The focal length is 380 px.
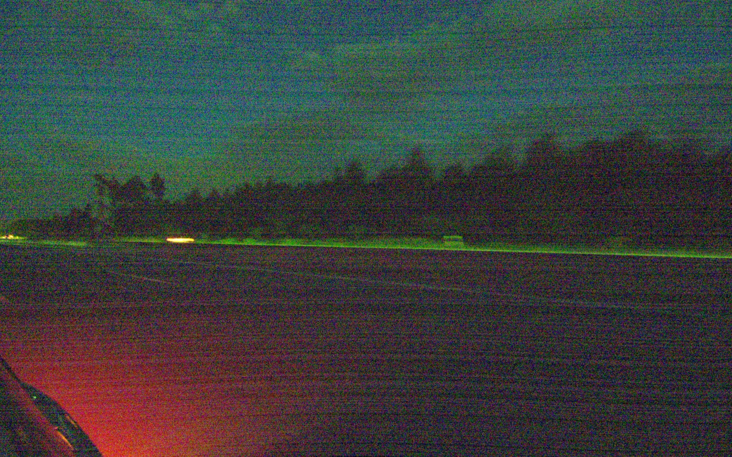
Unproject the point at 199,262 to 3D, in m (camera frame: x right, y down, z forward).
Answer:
(-8.36, 1.76, 19.72)

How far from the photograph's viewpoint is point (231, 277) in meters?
12.8

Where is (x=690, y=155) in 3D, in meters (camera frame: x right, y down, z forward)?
(36.66, -7.69, 42.25)

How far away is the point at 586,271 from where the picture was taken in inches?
332

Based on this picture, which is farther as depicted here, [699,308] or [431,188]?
[431,188]

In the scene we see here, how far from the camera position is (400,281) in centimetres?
1069

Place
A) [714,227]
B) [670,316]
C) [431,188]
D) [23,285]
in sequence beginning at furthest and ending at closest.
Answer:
[431,188] → [714,227] → [23,285] → [670,316]

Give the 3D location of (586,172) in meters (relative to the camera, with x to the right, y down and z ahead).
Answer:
(26.49, -6.25, 44.52)

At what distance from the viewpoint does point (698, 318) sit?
590cm

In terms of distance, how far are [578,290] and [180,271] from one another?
13.5 meters

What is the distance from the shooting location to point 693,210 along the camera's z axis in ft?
131

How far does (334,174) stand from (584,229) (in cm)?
5089

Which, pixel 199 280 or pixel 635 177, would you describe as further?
pixel 635 177

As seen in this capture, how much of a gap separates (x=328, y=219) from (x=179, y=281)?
218 ft

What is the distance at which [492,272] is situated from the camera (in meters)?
9.80

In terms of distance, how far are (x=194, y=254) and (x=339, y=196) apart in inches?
2335

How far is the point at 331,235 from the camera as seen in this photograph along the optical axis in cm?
5384

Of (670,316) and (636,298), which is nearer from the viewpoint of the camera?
(670,316)

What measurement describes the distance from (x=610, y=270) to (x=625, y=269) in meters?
0.26

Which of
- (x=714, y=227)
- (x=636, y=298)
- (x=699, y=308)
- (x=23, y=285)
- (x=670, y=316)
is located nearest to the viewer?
(x=670, y=316)

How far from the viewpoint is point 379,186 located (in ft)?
236

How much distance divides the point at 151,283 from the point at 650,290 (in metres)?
12.5

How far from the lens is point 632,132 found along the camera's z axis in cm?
5100
